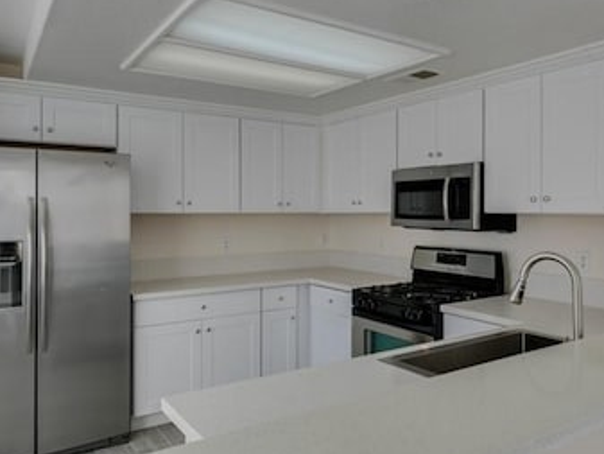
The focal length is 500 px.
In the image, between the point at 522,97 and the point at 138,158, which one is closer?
the point at 522,97

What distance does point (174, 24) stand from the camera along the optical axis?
2.09m

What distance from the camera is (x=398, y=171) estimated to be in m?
3.48

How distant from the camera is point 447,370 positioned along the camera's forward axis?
185cm

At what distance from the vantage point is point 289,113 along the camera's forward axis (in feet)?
13.6

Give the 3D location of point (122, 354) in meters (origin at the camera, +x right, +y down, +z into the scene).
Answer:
(-1.12, 0.80, 3.29)

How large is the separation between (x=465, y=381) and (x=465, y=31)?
5.23ft

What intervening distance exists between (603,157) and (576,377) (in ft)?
5.04

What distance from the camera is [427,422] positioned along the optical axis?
3.40 feet

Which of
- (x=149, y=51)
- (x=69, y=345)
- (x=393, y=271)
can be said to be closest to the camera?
(x=149, y=51)

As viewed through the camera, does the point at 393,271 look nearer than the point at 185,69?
No

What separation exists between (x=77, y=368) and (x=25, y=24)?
1.99m

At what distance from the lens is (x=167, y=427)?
11.6 feet

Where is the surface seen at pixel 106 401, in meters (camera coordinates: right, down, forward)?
(-1.20, 1.07, 3.25)

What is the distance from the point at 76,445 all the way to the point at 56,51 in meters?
2.28

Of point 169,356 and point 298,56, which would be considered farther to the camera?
point 169,356

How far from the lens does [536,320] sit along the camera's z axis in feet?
8.08

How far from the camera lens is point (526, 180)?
274cm

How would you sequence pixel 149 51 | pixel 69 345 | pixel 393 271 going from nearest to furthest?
pixel 149 51 < pixel 69 345 < pixel 393 271

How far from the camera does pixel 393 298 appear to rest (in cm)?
314

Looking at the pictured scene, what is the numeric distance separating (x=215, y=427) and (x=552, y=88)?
2372mm

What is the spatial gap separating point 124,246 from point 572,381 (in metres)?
2.71

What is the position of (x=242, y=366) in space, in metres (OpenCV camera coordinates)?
(-0.42, 1.01, 3.75)
